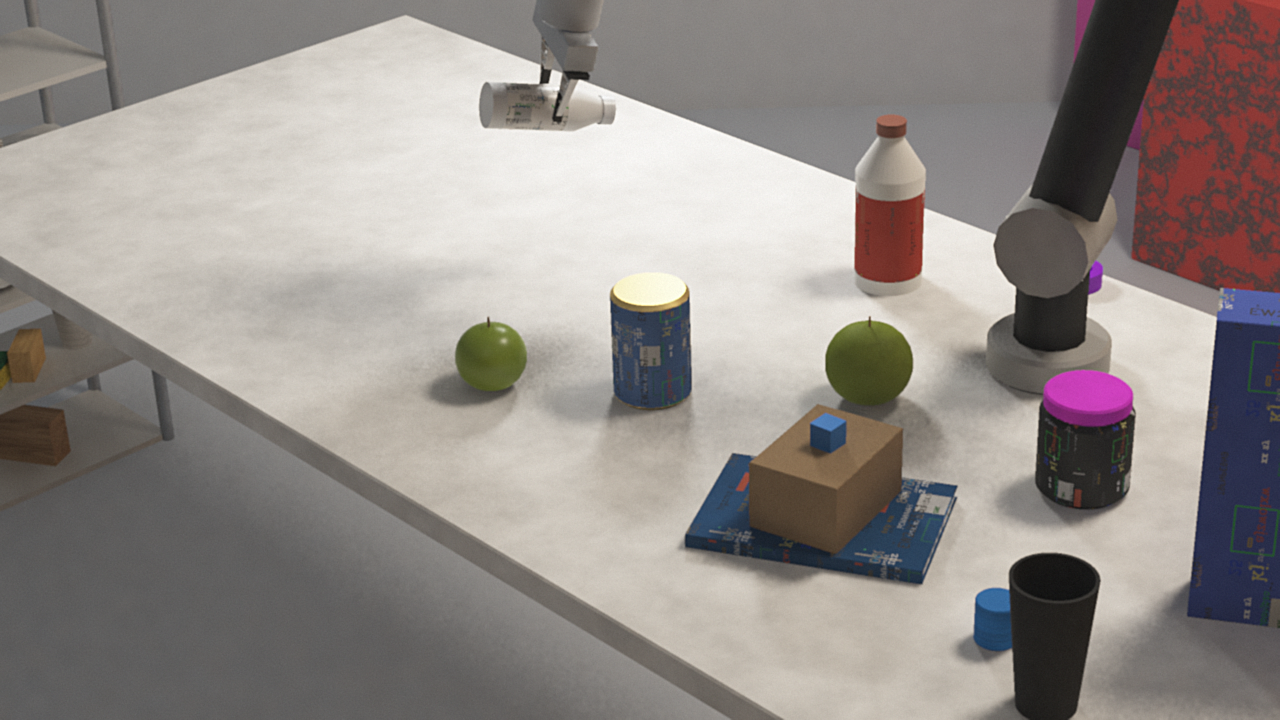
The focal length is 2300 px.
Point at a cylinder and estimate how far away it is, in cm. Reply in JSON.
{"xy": [992, 619], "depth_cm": 177.6}
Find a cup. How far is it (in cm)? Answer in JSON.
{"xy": [1050, 631], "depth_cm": 166.1}
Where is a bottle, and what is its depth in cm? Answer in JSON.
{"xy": [889, 213], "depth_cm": 228.5}
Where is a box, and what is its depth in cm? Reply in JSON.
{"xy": [825, 482], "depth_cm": 187.4}
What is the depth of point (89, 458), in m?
3.56
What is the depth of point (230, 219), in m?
2.54
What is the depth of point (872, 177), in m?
2.28
